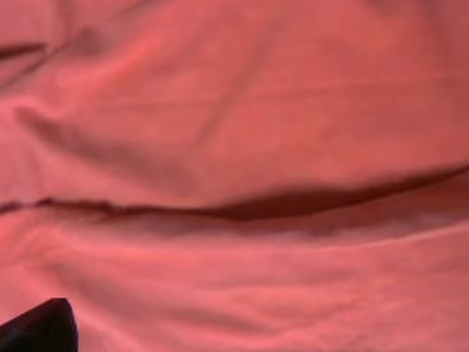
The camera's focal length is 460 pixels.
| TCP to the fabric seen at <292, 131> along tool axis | 15 centimetres. |
